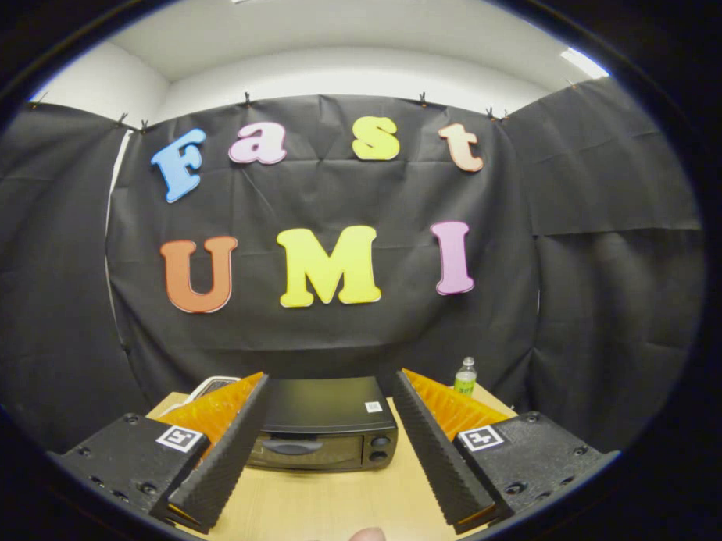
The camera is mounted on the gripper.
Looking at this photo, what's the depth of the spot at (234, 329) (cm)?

76.3 centimetres.

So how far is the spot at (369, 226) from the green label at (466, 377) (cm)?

65.0 centimetres.

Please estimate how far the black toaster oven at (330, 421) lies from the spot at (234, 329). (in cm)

54.2 centimetres.

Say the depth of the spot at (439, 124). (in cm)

95.7 centimetres.

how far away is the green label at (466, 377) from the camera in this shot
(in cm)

57.8 centimetres.

